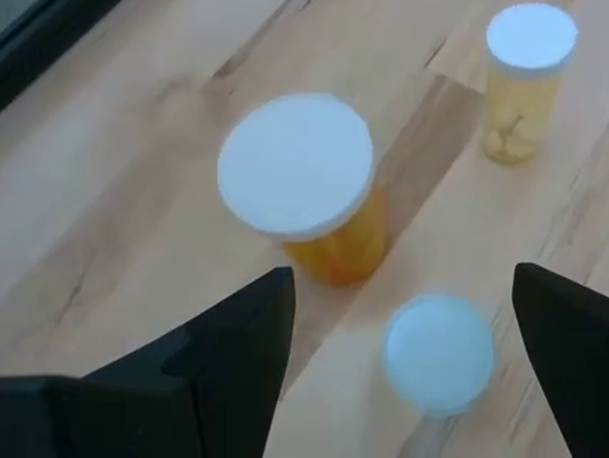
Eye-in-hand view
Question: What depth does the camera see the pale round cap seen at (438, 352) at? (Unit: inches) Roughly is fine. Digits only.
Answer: 4

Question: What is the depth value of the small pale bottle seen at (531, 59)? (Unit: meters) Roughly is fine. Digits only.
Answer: 0.14

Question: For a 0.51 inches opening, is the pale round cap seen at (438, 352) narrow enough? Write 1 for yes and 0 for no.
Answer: 0

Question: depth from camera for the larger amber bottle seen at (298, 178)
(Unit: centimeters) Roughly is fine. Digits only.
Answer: 13

